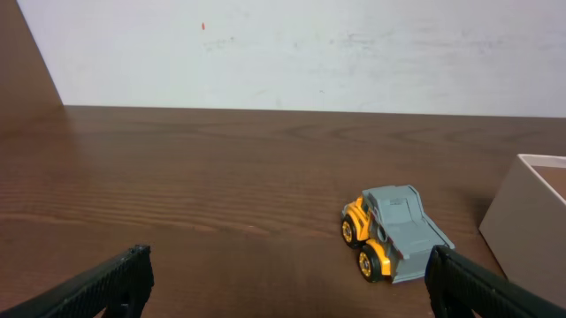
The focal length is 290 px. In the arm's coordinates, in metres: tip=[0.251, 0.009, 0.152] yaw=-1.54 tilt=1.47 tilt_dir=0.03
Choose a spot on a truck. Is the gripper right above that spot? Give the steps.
Truck: at (390, 230)
Going straight down, the gripper lands: below the image
Offset right in the image ~ 0.091 m
Offset up in the image ~ 0.114 m
Image right, in the arm's axes = (cos(yaw), sin(yaw)) = (cos(-1.54), sin(-1.54)) = (0.031, -1.000)
Image up, in the arm's axes = (-sin(yaw), cos(yaw)) = (1.000, 0.031)
Move = offset right * image right + offset up * image up = 0.091 * (0.031, -1.000) + 0.114 * (1.000, 0.031) = (0.117, -0.087) m
New position = tip + move = (0.251, 0.009) + (0.117, -0.087) = (0.368, -0.078) m
Distance to move = sqrt(0.117**2 + (-0.087)**2) = 0.146 m
Lined up (within 0.02 m)? 0.146 >= 0.02, so no
